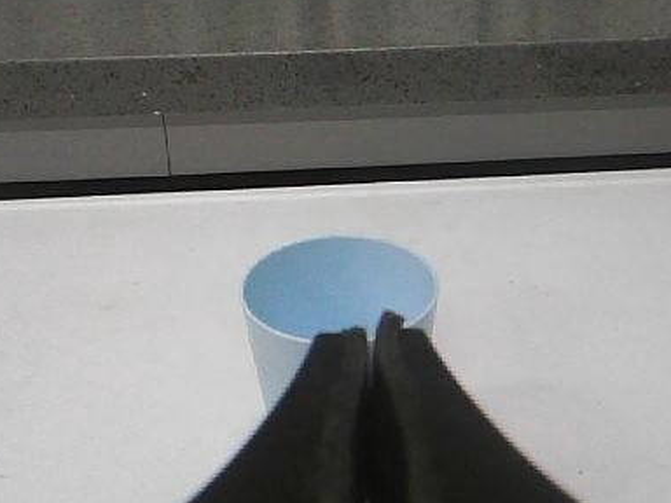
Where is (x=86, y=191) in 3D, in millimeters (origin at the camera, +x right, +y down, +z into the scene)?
(-171, -42, 598)

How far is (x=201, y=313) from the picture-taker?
461 mm

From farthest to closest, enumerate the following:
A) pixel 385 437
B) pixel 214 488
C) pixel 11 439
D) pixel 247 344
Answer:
pixel 247 344 → pixel 11 439 → pixel 385 437 → pixel 214 488

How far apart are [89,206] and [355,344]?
0.484m

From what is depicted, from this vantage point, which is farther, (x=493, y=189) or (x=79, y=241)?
(x=493, y=189)

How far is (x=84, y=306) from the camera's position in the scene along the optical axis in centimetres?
47.2

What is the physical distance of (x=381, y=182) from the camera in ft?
1.925

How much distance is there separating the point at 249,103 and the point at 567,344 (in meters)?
0.258

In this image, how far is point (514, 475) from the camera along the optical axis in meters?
0.081

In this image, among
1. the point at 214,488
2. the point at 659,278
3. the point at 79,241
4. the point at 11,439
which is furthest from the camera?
the point at 79,241

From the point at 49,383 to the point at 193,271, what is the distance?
10.8cm

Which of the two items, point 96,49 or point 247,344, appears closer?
point 247,344

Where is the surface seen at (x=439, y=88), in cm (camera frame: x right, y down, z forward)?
(6.8, -10.7, 55.4)

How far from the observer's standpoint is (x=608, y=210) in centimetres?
54.2

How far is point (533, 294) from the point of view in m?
0.466

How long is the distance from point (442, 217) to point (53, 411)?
0.260m

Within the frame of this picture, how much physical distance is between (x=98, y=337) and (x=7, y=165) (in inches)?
7.88

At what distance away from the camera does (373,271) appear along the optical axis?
36.6 cm

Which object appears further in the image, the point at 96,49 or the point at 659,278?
the point at 96,49

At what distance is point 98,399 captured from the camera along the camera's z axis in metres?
0.406

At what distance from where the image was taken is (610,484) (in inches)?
13.71

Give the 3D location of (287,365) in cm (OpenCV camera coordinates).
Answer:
(-1.7, 4.0, 30.7)

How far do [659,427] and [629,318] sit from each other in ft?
0.265
